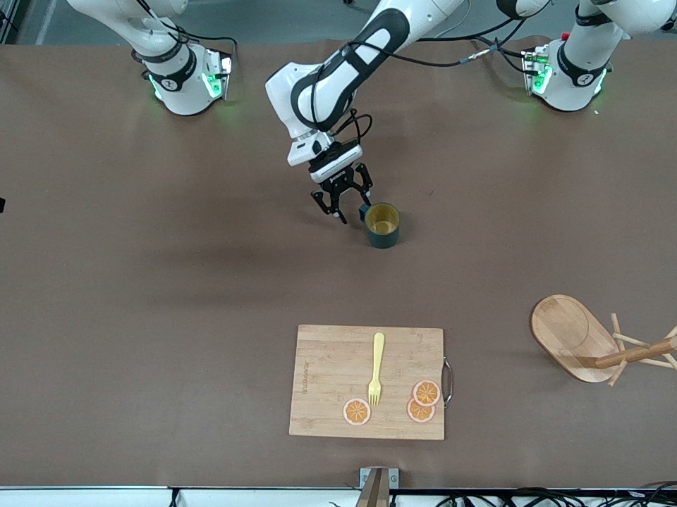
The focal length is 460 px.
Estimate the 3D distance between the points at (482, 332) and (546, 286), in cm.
19.5
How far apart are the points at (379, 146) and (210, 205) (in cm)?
46.6
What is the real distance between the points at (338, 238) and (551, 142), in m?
0.625
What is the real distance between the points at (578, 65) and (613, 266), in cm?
50.0
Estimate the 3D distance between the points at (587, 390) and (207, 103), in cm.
120.7
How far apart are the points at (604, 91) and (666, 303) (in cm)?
59.9
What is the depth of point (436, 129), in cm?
126.4
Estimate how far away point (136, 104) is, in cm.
129.9
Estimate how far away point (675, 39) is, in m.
1.361
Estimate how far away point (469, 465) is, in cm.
96.8
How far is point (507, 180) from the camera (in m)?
1.204
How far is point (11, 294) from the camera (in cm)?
111.6
